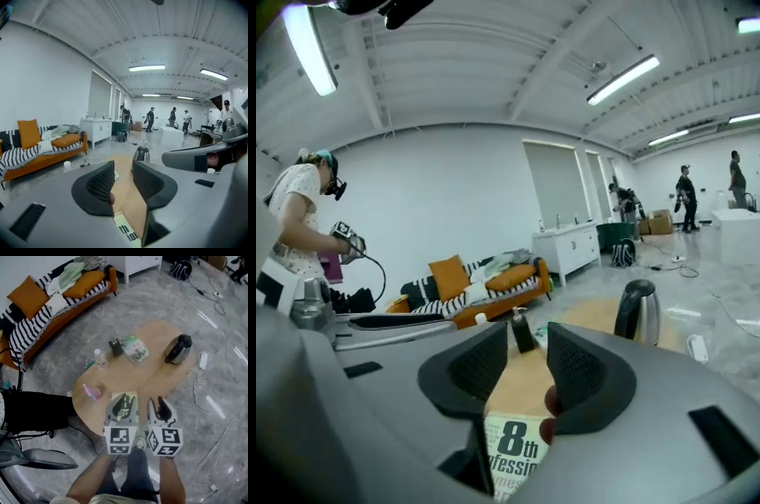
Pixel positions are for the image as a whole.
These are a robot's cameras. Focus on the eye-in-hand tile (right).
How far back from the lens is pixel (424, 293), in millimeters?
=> 1644
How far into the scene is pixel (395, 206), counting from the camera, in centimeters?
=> 159.0
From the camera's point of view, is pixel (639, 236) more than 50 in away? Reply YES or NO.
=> YES
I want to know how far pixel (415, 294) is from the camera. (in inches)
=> 63.5
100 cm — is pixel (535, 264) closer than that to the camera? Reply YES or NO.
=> NO
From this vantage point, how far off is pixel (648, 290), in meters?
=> 0.300
